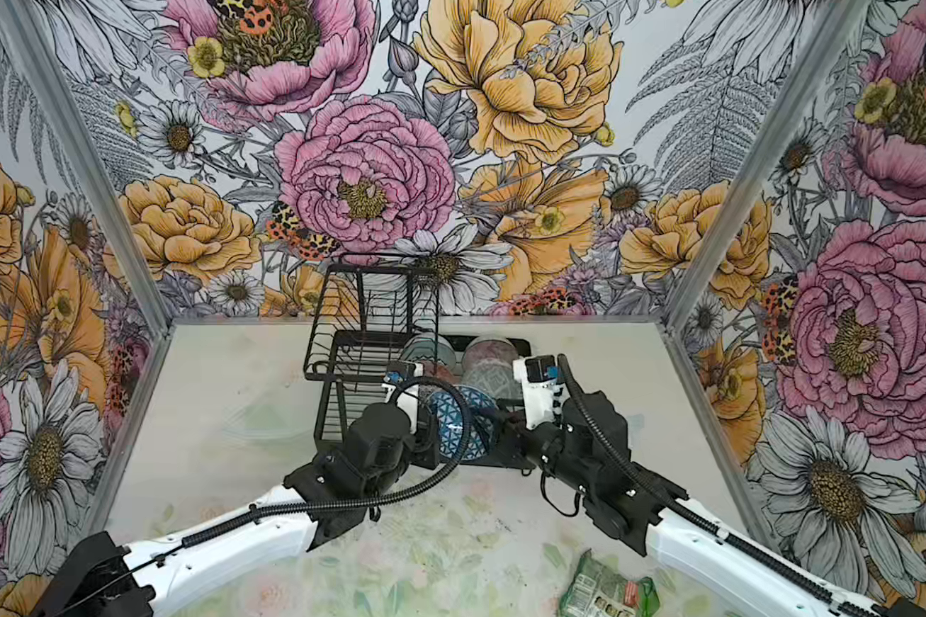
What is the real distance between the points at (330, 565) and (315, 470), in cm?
34.1
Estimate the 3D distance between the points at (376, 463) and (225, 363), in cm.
67.4
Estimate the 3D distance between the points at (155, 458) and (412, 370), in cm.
58.9
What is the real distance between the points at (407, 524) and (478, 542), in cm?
12.4
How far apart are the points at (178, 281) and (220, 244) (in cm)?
15.7
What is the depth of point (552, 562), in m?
0.887
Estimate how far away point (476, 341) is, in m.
1.081
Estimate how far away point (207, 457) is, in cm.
101.0
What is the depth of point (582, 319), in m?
1.294
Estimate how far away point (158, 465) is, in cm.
99.9
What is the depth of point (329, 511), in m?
0.567
